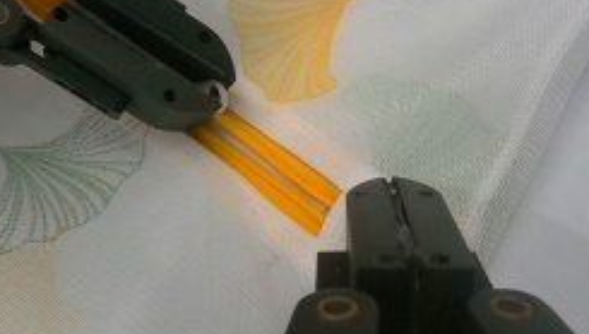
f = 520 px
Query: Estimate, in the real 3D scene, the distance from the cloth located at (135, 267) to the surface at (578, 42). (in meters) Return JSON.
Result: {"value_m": 0.117}
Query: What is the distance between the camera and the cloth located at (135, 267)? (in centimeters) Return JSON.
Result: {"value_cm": 13.3}
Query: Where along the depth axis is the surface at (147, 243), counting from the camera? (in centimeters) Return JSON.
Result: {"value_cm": 13.4}
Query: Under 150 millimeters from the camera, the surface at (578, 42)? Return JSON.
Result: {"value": true}
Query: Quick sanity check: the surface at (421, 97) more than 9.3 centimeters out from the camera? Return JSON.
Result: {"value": true}
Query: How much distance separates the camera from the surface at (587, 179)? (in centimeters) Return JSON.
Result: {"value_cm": 10.0}
